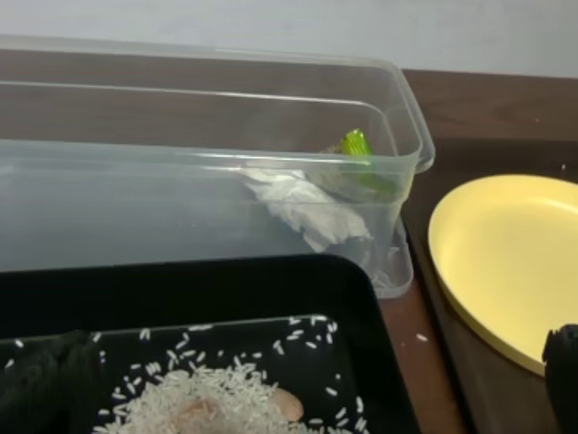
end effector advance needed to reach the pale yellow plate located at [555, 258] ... 21.9 centimetres
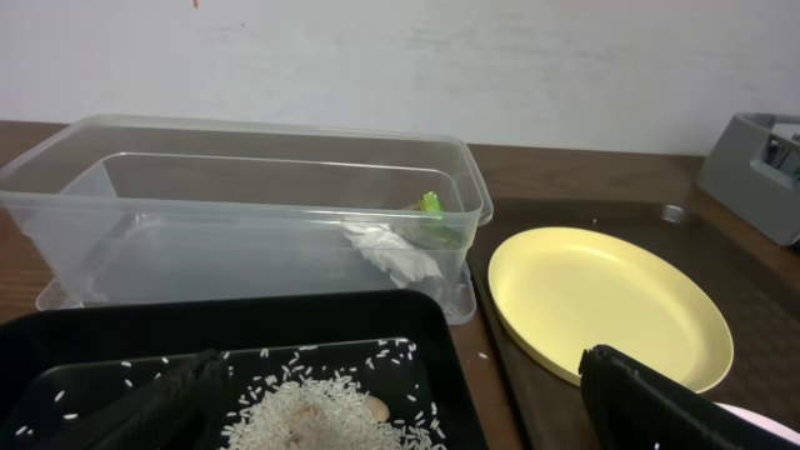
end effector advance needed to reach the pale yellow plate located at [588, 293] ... 21.9 centimetres
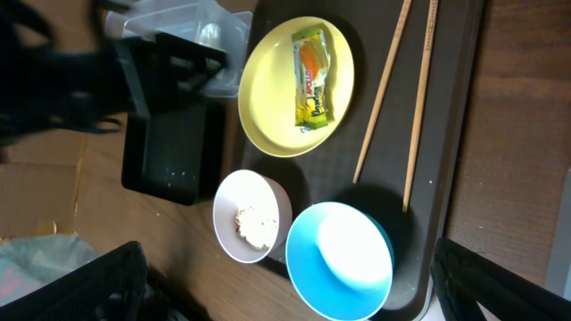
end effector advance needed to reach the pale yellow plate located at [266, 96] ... 35.0 centimetres
